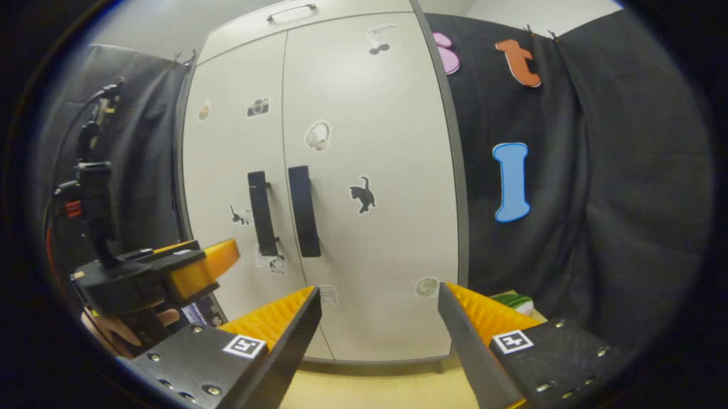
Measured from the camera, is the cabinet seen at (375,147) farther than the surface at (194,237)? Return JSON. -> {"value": false}
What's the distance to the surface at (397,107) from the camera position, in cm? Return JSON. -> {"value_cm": 30.3}
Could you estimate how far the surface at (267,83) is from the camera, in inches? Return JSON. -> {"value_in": 12.5}
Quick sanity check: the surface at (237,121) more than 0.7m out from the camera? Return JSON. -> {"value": false}
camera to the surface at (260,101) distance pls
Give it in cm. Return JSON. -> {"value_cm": 32.3}
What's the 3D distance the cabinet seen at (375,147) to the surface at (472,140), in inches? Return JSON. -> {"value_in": 19.2}
